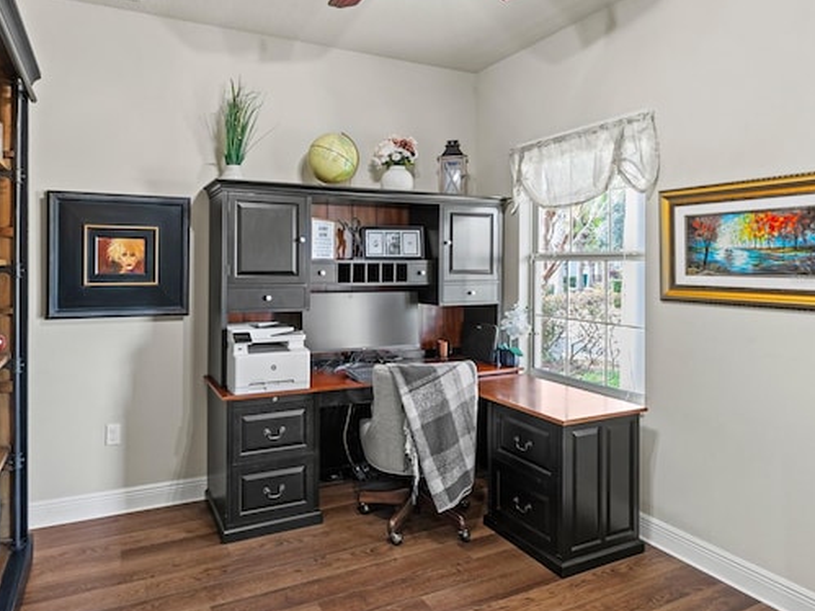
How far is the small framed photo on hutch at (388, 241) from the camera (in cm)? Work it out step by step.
Endpoints: (362, 242), (423, 242)
Actual size ~ 38.0 cm
Apparent size = 423 - 362 = 61 px
Focal length ~ 550 px
Distance = focal length * actual size / apparent size = 550 * 38.0 / 61 = 342.6 cm
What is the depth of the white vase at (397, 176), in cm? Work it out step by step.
Endpoints: (379, 180), (414, 180)
Actual size ~ 21.9 cm
Apparent size = 414 - 379 = 35 px
Distance = focal length * actual size / apparent size = 550 * 21.9 / 35 = 344.1 cm
